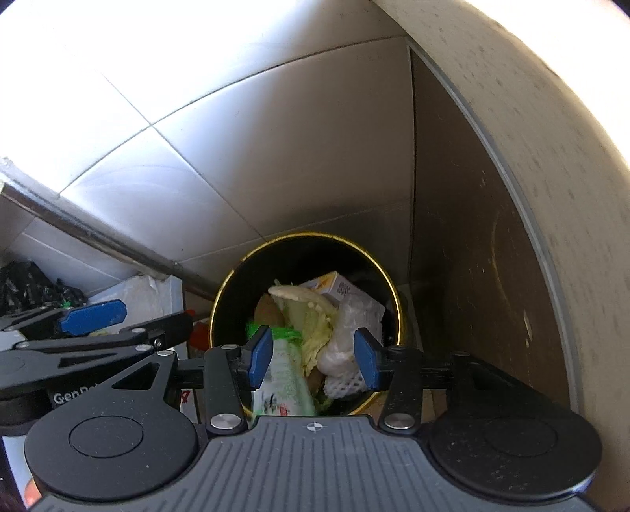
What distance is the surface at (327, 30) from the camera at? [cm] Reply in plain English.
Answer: 16.0cm or so.
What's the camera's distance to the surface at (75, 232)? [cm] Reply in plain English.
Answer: Around 27.0cm.
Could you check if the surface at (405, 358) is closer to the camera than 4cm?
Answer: No
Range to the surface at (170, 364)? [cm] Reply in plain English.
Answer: The depth is 7.8cm.
